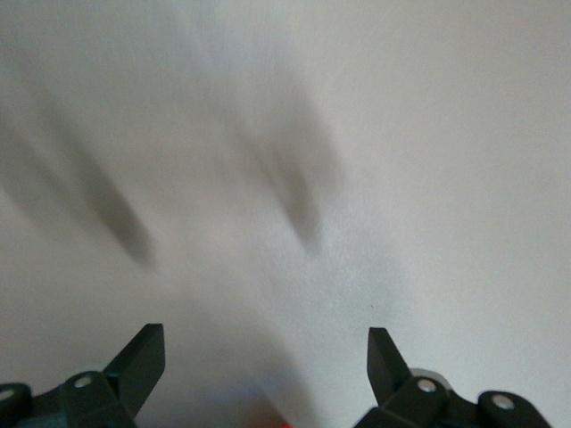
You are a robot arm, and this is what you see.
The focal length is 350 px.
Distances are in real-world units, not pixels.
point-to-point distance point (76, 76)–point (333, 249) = 14.9 cm
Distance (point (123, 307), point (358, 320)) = 14.1 cm
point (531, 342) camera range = 24.3 cm
